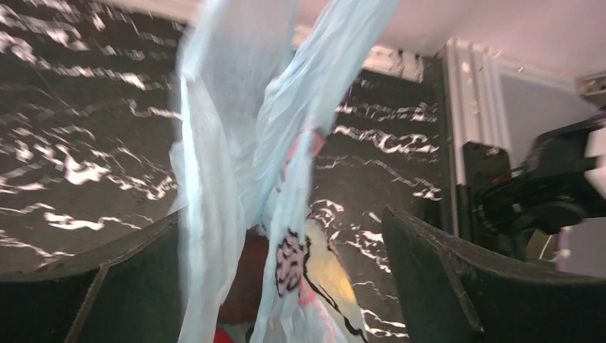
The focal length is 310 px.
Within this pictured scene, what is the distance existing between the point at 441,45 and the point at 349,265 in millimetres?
409

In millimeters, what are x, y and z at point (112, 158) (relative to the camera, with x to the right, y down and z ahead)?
(-201, -18, 334)

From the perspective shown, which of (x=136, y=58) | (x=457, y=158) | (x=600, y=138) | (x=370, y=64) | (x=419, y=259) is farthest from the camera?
(x=370, y=64)

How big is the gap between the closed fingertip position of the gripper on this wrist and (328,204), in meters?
0.218

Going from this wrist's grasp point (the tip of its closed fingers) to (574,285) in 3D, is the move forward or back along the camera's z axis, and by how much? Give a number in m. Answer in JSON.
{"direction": "back", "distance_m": 0.102}

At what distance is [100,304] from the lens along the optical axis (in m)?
0.071

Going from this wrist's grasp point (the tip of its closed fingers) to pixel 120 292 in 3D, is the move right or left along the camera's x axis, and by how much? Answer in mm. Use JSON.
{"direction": "left", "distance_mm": 43}

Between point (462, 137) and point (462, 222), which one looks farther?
point (462, 137)

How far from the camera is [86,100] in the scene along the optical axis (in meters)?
0.352

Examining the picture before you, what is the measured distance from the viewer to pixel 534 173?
296 mm

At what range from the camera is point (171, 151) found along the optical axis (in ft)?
1.149

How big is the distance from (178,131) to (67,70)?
152 millimetres

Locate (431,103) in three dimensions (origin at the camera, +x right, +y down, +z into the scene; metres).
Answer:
(0.198, -0.105, 0.455)

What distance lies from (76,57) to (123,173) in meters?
0.167

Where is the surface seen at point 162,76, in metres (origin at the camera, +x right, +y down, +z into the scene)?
(-0.168, -0.122, 0.383)

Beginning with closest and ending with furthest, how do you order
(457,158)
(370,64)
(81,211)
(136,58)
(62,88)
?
(81,211), (62,88), (136,58), (457,158), (370,64)

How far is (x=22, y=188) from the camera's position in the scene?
1.003 feet

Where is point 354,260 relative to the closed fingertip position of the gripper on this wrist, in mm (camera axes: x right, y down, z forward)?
(66, 78, 195)

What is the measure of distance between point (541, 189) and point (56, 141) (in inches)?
19.61

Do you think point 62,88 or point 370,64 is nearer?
point 62,88

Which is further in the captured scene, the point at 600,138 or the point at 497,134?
the point at 497,134

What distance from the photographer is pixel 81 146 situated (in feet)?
1.090

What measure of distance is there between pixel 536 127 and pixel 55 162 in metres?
0.651

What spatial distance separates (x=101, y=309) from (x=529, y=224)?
382mm

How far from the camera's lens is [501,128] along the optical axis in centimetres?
46.3

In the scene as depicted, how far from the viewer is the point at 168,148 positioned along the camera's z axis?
0.350 m

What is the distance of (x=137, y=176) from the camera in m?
0.332
